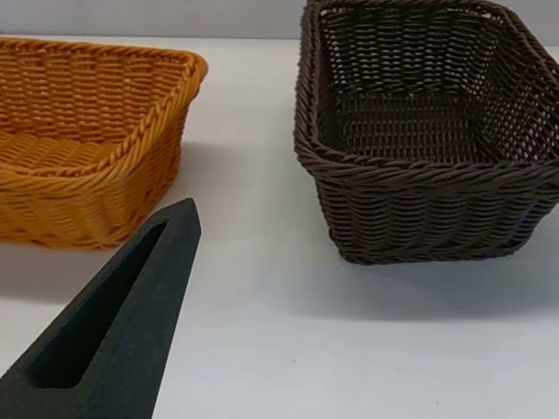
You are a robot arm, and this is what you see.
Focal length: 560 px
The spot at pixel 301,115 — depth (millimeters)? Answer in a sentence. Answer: Relative to the camera, the spot at pixel 301,115 sits at a depth of 356 millimeters.
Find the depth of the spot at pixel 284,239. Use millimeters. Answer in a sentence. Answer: Seen from the camera, the spot at pixel 284,239 lies at a depth of 415 millimeters.
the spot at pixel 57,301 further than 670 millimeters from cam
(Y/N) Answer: N
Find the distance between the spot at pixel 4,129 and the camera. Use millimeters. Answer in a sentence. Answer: The camera's distance to the spot at pixel 4,129 comes out to 559 millimeters.
